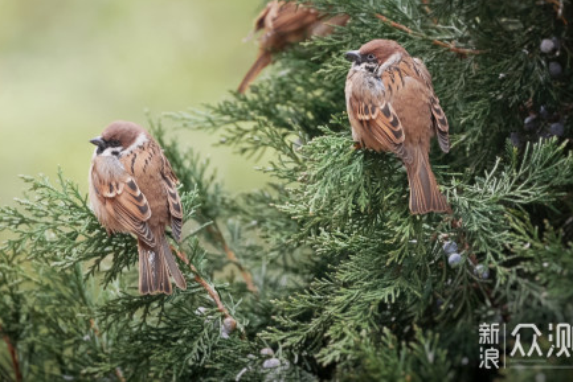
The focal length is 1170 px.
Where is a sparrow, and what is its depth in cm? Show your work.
Position in the image: (138, 200)
Endpoints: (114, 122), (168, 294)
Apparent size = sqrt((168 - 114)^2 + (294 - 122)^2) = 180 px
Physical size ≈ 12.3 cm
Distance = focal length * physical size / apparent size = 1170 * 12.3 / 180 = 80.0 cm
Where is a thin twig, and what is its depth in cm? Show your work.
Position in the image: (433, 40)
Endpoints: (375, 16), (482, 53)
Apparent size = sqrt((482 - 375)^2 + (53 - 16)^2) = 113 px
Physical size ≈ 8.3 cm
Distance = focal length * physical size / apparent size = 1170 * 8.3 / 113 = 85.9 cm
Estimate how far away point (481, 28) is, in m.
0.877
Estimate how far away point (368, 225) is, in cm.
79.4
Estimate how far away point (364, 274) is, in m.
0.790
